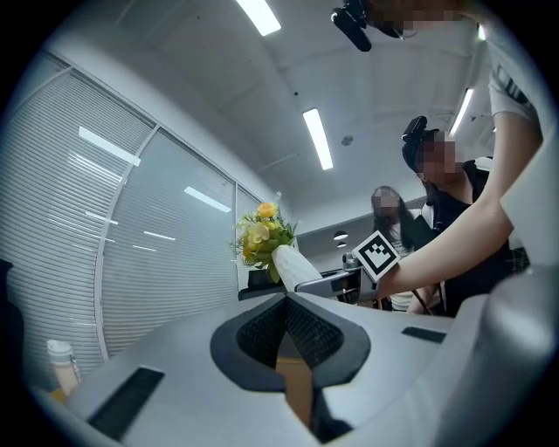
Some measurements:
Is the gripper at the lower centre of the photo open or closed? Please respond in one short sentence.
The gripper appears to be partly open.
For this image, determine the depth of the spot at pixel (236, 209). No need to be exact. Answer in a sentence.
In camera coordinates, the spot at pixel (236, 209) has a depth of 5ft.
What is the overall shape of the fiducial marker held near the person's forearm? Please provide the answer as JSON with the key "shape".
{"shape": "square"}
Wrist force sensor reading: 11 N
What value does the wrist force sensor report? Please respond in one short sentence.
The wrist force sensor reports 11 N.
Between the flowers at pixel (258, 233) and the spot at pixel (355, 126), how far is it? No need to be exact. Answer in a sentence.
The direct distance between the spot at pixel (355, 126) and the flowers at pixel (258, 233) works out to 11ft.
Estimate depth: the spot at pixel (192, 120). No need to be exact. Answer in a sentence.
The depth of the spot at pixel (192, 120) is 4ft.
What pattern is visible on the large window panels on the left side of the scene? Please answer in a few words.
Thin horizontal stripes
